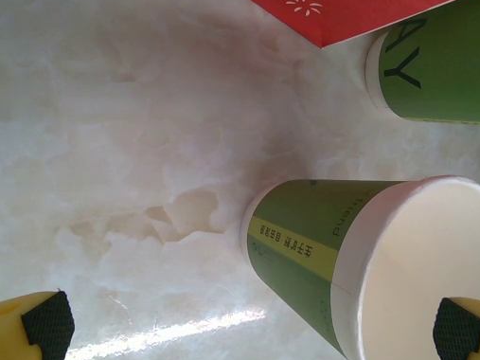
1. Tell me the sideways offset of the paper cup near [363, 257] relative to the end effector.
Right by 3.5cm.
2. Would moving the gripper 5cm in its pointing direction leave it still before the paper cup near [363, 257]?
No.
